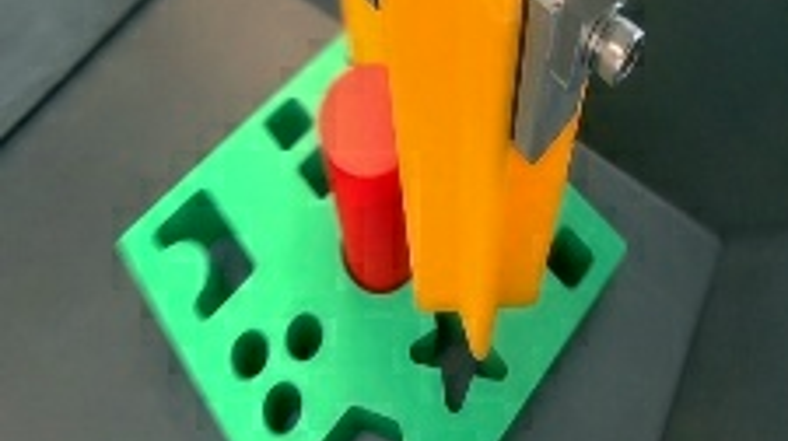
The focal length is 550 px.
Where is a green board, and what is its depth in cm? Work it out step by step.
Pixel: (253, 215)
Edge pixels: (164, 200), (503, 431)
Apparent size = sqrt((503 - 164)^2 + (431 - 200)^2) = 410 px
Real size ≈ 23.7 cm
Depth = focal length * real size / apparent size = 550 * 23.7 / 410 = 31.8 cm
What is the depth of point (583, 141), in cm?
43.9
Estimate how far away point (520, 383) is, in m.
0.311
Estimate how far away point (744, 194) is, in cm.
37.8
